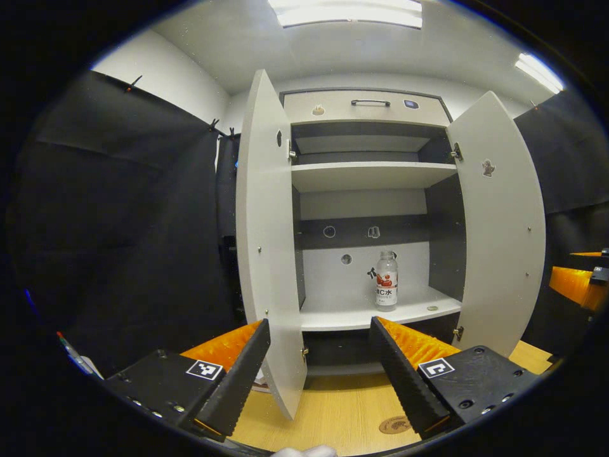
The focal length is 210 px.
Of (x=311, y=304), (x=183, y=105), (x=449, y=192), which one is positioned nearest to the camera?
(x=449, y=192)

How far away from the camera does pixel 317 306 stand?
0.60m

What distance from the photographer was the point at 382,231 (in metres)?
0.68

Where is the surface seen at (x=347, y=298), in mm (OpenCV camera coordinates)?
(148, 282, 657)

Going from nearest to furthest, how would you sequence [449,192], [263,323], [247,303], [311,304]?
1. [263,323]
2. [247,303]
3. [449,192]
4. [311,304]

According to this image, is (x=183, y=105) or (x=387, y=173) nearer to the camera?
(x=387, y=173)

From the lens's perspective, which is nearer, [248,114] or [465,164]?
[248,114]

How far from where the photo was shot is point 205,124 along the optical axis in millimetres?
921

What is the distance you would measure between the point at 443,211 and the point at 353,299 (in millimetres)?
461

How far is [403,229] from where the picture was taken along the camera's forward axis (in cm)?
67.3

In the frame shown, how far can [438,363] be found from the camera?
0.06m

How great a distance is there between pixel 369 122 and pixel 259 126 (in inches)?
14.18

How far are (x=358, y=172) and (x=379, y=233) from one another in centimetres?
29.5

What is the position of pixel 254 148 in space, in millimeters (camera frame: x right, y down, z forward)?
(-66, -115, 232)

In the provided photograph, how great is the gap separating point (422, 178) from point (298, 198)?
0.42 m

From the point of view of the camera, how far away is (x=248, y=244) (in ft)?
0.69

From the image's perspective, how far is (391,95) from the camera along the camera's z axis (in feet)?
1.44

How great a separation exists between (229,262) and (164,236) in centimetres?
45.2

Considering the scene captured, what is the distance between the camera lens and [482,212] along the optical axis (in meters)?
0.33

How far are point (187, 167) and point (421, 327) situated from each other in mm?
1340

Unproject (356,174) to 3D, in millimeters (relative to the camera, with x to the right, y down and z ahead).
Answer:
(141, -167, 517)

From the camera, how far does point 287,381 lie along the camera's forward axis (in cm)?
25.9

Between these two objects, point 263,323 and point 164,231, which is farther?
point 164,231
